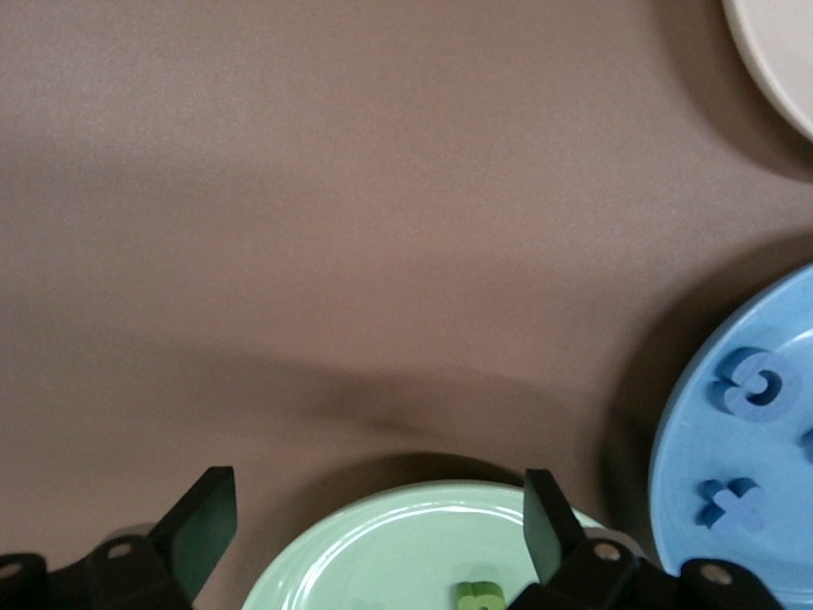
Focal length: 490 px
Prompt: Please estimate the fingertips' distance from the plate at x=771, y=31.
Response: Around 214 mm.

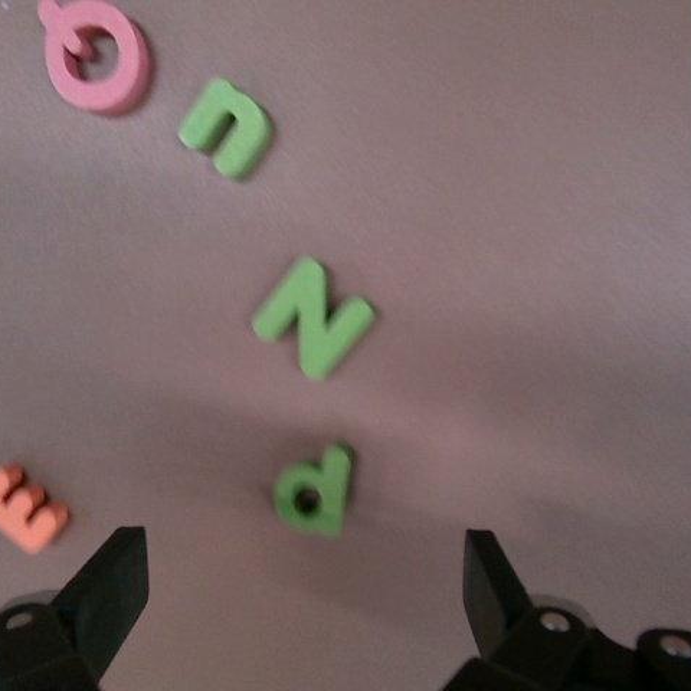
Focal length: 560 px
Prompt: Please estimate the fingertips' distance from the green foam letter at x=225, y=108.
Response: Around 141 mm.

